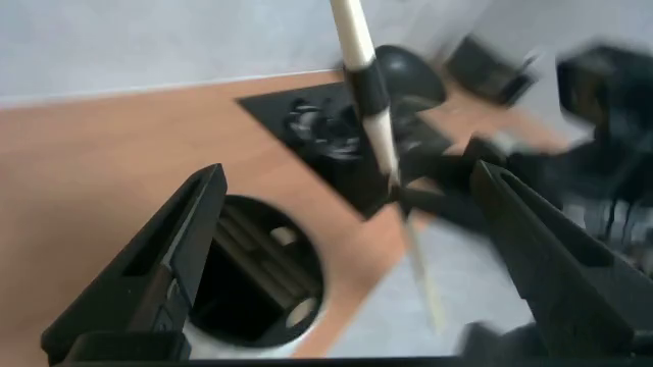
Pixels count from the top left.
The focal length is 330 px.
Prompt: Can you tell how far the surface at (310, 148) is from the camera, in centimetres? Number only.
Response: 73.8

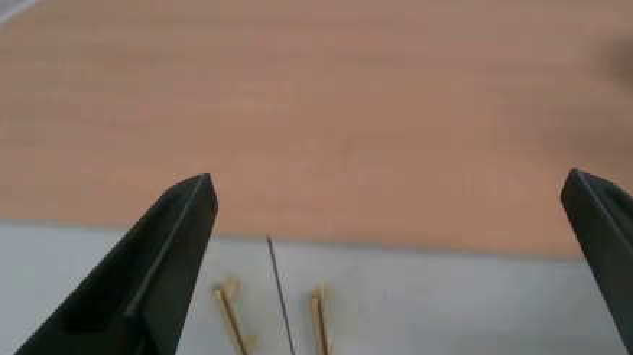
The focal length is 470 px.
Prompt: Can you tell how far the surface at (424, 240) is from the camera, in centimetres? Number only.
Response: 32.5

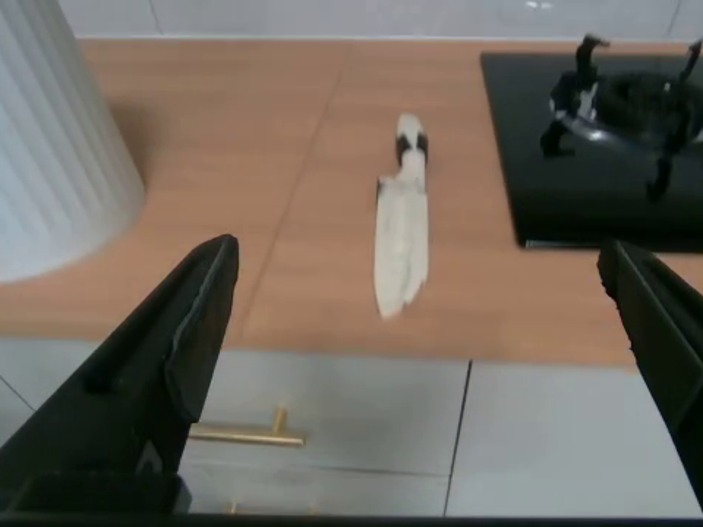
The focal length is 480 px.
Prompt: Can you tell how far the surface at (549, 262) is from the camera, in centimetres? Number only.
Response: 34.5

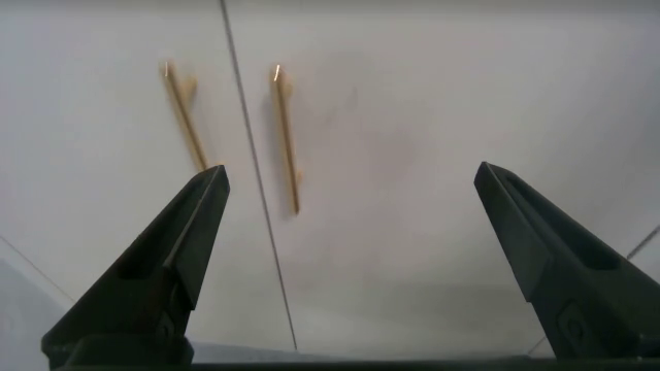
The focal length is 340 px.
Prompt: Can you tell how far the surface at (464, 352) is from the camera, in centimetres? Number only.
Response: 60.4

